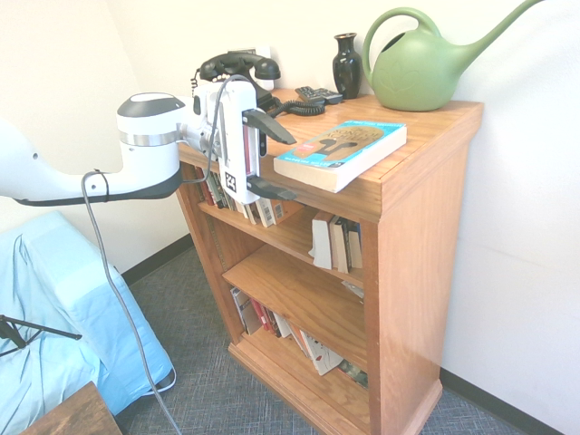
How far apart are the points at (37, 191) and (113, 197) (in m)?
0.11
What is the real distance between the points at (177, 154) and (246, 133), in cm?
15.4
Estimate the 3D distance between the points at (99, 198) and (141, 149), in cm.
10.5
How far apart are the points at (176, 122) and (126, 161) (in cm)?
10.8
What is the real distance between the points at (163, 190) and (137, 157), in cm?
7.2
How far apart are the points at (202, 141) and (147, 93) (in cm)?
13.5
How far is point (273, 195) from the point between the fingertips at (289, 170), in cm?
5.4
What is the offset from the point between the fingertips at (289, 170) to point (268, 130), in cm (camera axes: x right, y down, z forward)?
-2.9, -5.4, -1.5
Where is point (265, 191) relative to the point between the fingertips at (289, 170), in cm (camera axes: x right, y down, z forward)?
-3.8, 2.6, 5.0
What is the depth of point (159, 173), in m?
0.61
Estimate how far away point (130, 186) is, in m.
0.60
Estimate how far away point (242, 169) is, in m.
0.56
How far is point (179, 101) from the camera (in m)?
0.60
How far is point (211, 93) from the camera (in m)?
0.53
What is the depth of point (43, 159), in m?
0.50
